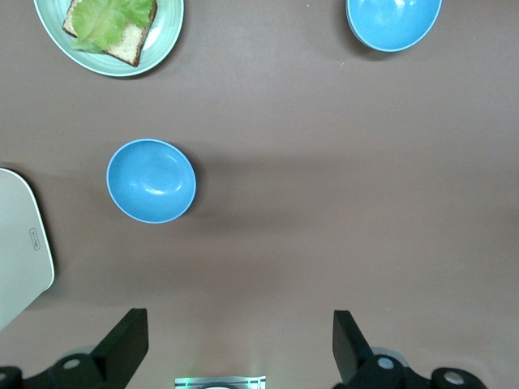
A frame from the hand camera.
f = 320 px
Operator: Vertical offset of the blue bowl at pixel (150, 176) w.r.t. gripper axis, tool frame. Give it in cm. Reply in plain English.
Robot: Move 6.7 cm up.
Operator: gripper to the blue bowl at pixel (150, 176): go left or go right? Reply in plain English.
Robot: My answer: left.
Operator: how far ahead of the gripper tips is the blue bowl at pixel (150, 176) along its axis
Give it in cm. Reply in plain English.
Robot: 36.6 cm forward.
